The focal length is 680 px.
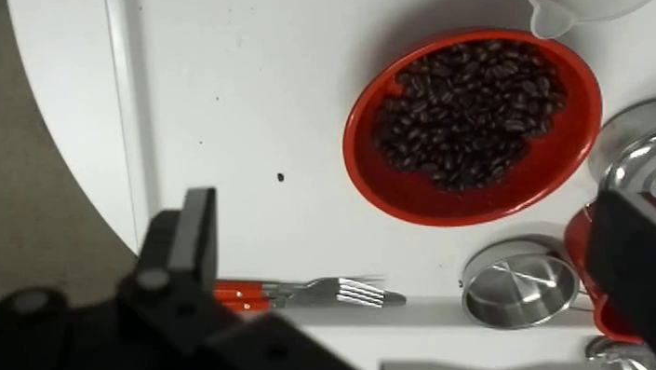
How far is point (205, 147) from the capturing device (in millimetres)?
505

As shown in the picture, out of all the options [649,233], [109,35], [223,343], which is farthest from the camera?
[109,35]

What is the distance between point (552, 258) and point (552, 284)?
0.094 ft

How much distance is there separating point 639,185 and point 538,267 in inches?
5.04

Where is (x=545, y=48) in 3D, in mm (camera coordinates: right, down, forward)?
(133, -84, 428)

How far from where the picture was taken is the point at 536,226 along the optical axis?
0.586 m

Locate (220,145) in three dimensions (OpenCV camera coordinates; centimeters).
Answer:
(-8.1, -2.9, 50.5)

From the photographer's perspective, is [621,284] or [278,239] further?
[278,239]

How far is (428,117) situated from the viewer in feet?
1.590

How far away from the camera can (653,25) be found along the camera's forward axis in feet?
1.517

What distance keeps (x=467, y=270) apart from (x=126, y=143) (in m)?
0.313

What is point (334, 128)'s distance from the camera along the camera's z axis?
503 mm

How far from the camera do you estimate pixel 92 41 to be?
0.440 m

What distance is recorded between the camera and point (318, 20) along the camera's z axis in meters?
0.441

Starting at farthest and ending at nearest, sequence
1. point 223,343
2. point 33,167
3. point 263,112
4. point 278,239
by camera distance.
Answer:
point 33,167 > point 278,239 > point 263,112 > point 223,343

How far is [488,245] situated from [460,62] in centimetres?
20.3

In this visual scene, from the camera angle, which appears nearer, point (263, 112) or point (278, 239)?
point (263, 112)

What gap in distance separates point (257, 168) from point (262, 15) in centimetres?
13.3

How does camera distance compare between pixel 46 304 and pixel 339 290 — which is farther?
pixel 339 290

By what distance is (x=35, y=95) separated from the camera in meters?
0.468

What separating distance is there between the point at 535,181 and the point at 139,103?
0.281 meters

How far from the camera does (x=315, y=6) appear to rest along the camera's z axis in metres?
0.434

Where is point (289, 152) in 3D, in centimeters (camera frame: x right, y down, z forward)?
(-2.9, -2.5, 51.6)
